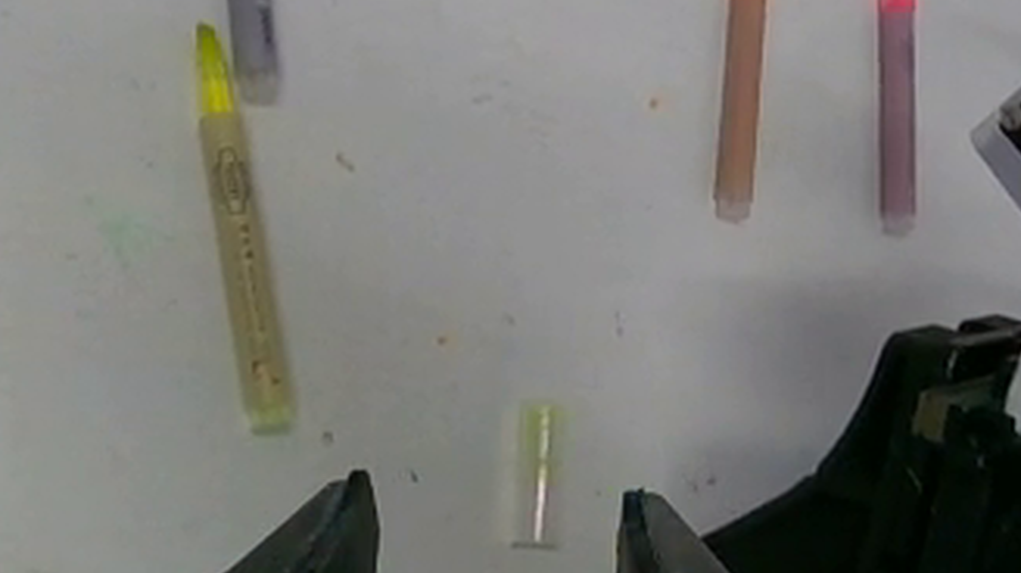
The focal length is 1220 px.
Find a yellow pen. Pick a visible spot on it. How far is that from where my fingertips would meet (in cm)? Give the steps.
Where the fingertips would meet: pixel (497, 514), depth ≈ 14.9 cm
Yellow pen: pixel (222, 129), depth ≈ 31.1 cm
Forward = object depth - fingertip depth = 31.1 - 14.9 = 16.2 cm
Right of the fingertips ≈ -7.7 cm
Down from the fingertips ≈ -7.9 cm
Total distance = √(forward² + right² + down²) = √(16.2² + (-7.7)² + (-7.9)²) = 19.6 cm
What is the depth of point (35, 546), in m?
0.284
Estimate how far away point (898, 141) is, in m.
0.431
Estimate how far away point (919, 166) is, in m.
0.441
